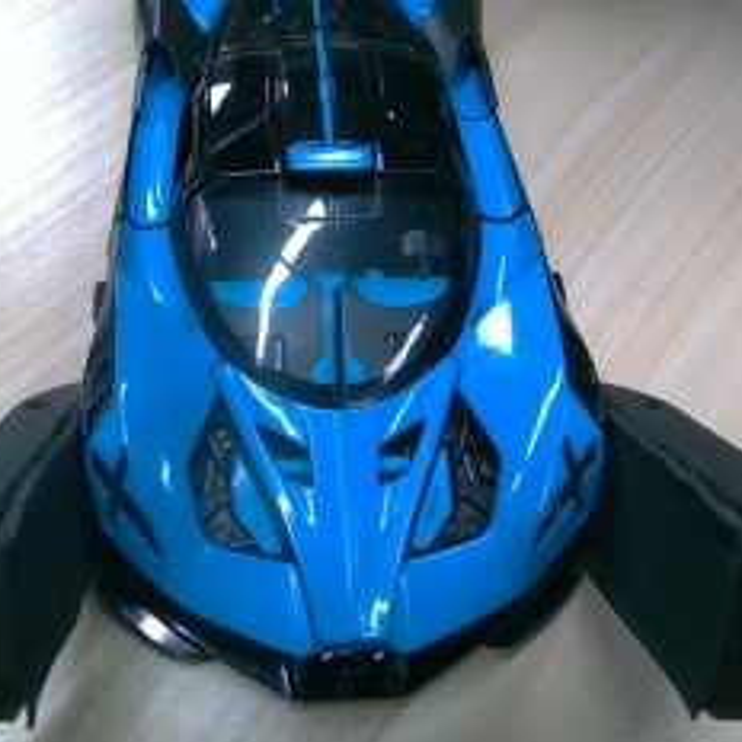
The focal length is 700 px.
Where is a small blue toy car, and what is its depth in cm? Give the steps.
Location: (340, 417)
Opposite edges: (94, 348), (583, 348)
Size in pixels = 583 - 94 = 489 px
Actual size ≈ 6.0 cm
Distance from the camera = focal length · actual size / size in pixels = 700 · 6.0 / 489 = 8.6 cm
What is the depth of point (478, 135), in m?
0.100
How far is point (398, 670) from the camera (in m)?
0.074
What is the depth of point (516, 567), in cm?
7.6
